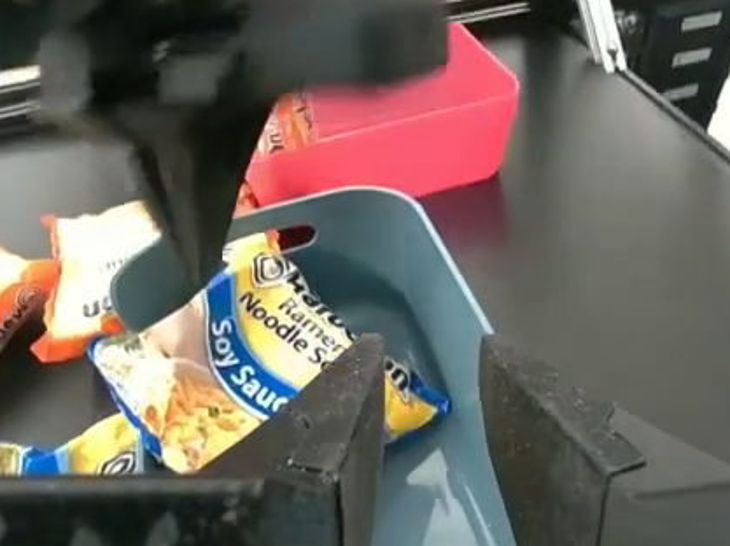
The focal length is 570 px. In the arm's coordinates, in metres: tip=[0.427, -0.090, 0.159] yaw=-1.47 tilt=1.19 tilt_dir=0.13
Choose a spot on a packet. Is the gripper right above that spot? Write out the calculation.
Packet: at (263, 350)
Spot straight below the gripper: below the picture
Offset right in the picture ≈ -0.067 m
Offset up in the picture ≈ 0.082 m
Picture right, in the arm's axes = (cos(yaw), sin(yaw)) = (cos(-1.47), sin(-1.47)) = (0.101, -0.995)
Picture up, in the arm's axes = (-sin(yaw), cos(yaw)) = (0.995, 0.101)
Move = offset right × picture right + offset up × picture up = -0.067 × (0.101, -0.995) + 0.082 × (0.995, 0.101) = (0.075, 0.075) m
New position = tip + move = (0.427, -0.090) + (0.075, 0.075) = (0.502, -0.015) m
Length of the move = √(0.075² + 0.075²) = 0.106 m
Lined up (within 0.02 m)? 0.106 ≥ 0.02, so no
